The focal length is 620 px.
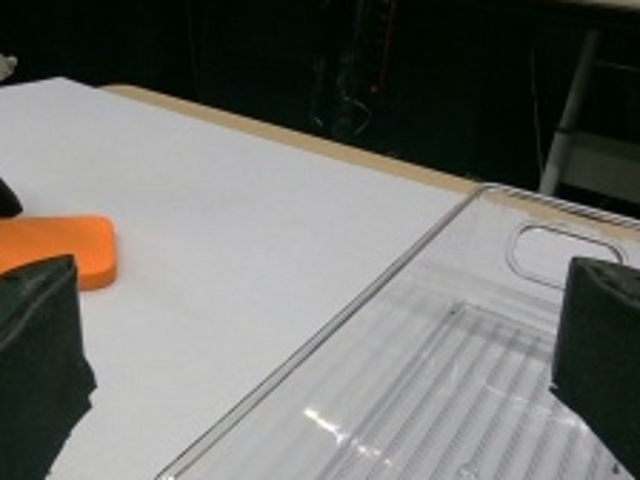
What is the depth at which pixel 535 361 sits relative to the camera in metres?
0.319

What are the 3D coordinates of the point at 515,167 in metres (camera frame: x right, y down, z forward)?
(0.597, -0.223, 1.966)

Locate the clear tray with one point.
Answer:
(464, 467)

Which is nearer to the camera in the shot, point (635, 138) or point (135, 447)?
point (135, 447)

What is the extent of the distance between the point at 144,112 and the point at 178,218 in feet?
0.822

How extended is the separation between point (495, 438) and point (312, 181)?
0.286m

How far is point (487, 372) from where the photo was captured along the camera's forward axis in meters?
0.307

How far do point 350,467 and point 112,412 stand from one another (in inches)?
3.97

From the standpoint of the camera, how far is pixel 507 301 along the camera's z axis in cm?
36.1

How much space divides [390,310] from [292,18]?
1.554 metres

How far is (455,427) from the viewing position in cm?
27.1

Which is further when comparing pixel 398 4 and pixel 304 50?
pixel 398 4

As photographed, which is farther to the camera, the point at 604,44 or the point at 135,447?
the point at 604,44

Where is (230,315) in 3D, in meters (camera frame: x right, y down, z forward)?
(-0.048, 0.040, 0.327)

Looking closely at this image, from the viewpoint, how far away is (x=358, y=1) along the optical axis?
2.080m

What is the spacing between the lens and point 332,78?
2.072 metres

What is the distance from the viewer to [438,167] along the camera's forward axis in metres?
1.964

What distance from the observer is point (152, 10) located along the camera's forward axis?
1546 millimetres
